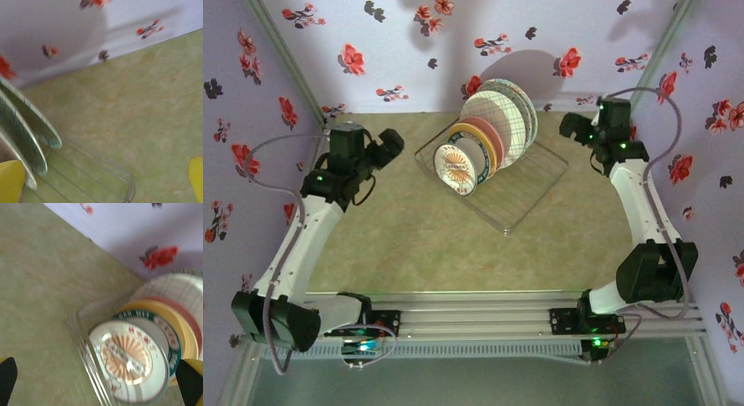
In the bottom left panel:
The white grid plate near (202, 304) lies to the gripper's right.
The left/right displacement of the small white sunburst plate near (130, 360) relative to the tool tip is 6.9 centimetres right.
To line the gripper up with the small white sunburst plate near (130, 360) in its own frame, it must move 19.1 centimetres down.
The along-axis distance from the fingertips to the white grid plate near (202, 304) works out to 27.6 centimetres.
